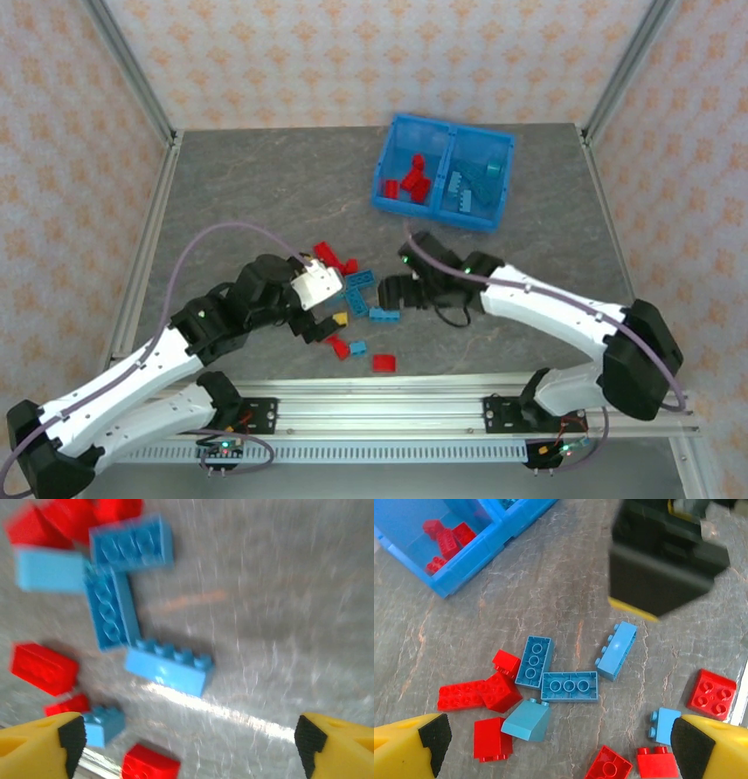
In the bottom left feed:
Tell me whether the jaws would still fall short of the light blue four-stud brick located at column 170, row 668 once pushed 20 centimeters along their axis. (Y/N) N
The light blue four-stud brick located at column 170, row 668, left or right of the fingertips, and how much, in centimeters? 1.5 centimeters to the left
